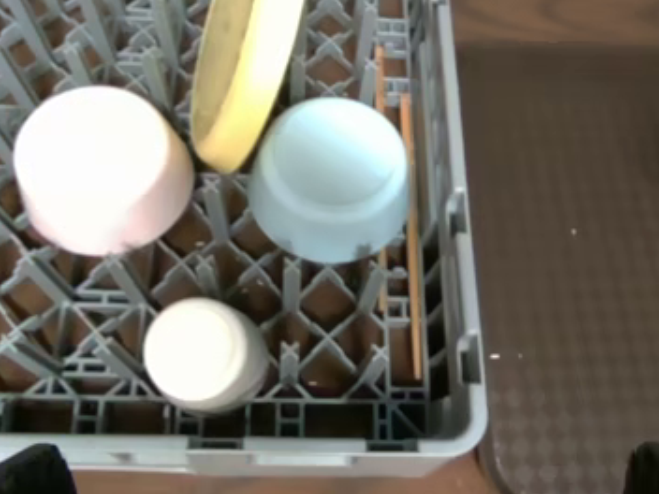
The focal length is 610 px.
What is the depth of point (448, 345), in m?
0.391
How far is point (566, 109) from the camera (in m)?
0.545
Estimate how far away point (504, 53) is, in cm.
56.1
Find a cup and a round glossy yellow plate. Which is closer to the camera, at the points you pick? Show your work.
Cup: at (103, 165), depth ≈ 38.5 cm
Round glossy yellow plate: at (257, 2), depth ≈ 33.9 cm
Depths: 33.9 < 38.5
Closer: round glossy yellow plate
